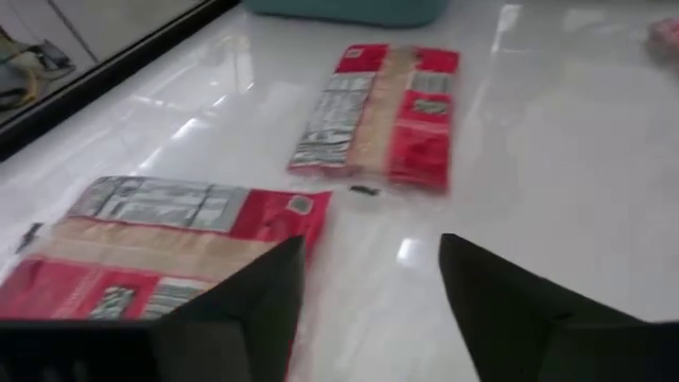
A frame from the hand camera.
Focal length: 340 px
<question>Depth estimate for pixel (630,259), please. Measure in cm. Return JSON.</question>
<answer>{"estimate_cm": 17.3}</answer>
<question>Report the depth value at pixel (362,111). Measure in cm. Return JSON.</question>
<answer>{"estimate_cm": 24.5}</answer>
<question>Camera-wise, pixel (530,53) or pixel (475,319), which is closer? Return JSON.</question>
<answer>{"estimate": "pixel (475,319)"}</answer>
